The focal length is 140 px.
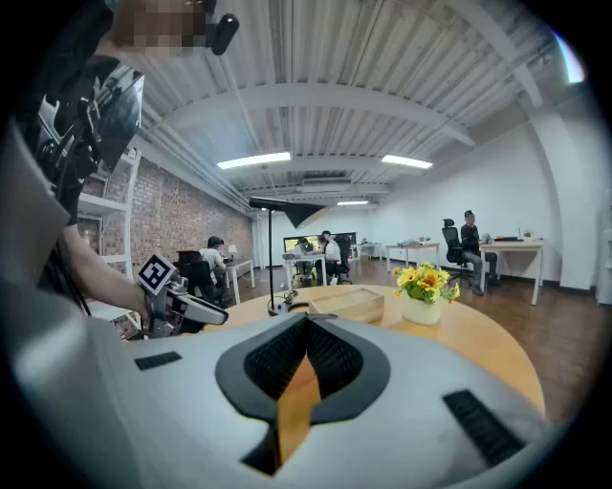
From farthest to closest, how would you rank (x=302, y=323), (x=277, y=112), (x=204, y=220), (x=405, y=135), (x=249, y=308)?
(x=204, y=220)
(x=405, y=135)
(x=277, y=112)
(x=249, y=308)
(x=302, y=323)

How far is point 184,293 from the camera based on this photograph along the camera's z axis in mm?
243

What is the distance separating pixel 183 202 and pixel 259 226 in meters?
3.35

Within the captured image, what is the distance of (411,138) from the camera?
2.29 metres

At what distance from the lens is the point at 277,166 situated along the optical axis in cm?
309.0

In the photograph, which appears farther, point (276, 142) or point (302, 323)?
point (276, 142)

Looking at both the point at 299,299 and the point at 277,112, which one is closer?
the point at 299,299

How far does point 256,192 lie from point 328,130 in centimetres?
321.6

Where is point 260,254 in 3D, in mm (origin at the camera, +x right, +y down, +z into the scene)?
(-1873, 428, 5530)

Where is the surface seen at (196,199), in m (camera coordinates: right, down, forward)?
(-2.483, -0.997, 2.673)

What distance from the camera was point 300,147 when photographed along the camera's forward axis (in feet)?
8.92

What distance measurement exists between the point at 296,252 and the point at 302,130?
244.3 cm

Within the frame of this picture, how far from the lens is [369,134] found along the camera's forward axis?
7.643 feet

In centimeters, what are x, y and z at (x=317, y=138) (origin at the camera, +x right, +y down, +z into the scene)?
(19.8, -208.6, 249.4)

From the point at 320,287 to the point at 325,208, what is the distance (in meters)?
0.49

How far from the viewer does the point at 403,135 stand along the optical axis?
2.22 m

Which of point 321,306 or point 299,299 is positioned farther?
point 299,299

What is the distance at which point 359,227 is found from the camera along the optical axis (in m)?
5.62

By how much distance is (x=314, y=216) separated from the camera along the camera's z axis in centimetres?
52.6

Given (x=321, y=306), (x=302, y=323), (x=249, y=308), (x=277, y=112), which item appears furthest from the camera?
(x=277, y=112)

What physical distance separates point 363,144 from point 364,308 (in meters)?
3.42

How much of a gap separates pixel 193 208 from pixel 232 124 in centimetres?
187.8

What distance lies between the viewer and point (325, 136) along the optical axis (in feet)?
7.93
